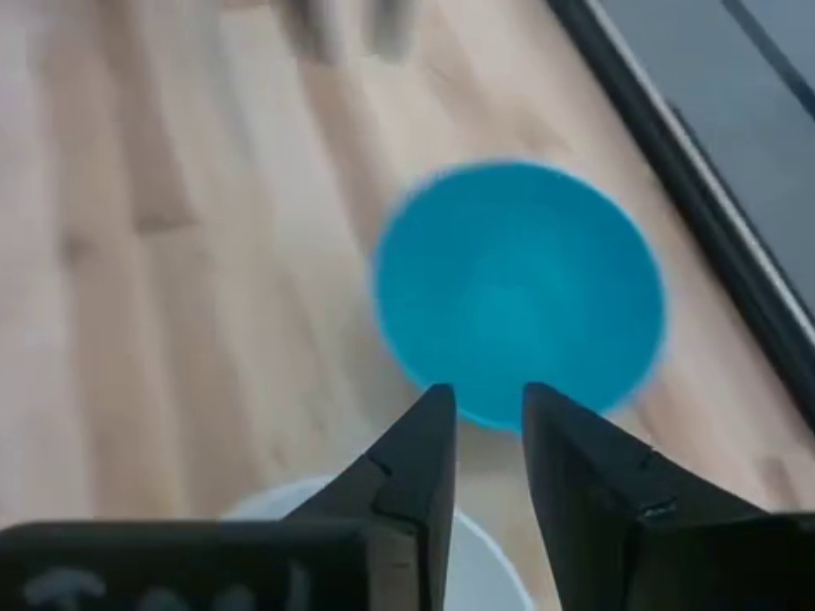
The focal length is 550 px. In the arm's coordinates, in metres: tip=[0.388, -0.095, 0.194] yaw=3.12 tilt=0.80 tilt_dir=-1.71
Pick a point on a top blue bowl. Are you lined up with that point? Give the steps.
Top blue bowl: pixel (522, 285)
Going straight down, the gripper lands at: (406, 502)
Gap right in the image ≈ 0.064 m
Gap up in the image ≈ 0.123 m
Image right, in the arm's axes = (cos(yaw), sin(yaw)) = (cos(3.12), sin(3.12)) = (-1.000, 0.022)
Image up, in the arm's axes = (-sin(yaw), cos(yaw)) = (-0.022, -1.000)
Move = gap right * image right + gap up * image up = 0.064 * (-1.000, 0.022) + 0.123 * (-0.022, -1.000) = (-0.067, -0.122) m
New position = tip + move = (0.388, -0.095) + (-0.067, -0.122) = (0.321, -0.217) m
Length of the move = sqrt((-0.067)^2 + (-0.122)^2) = 0.139 m
Lined up (within 0.02 m)? 0.139 >= 0.02, so no
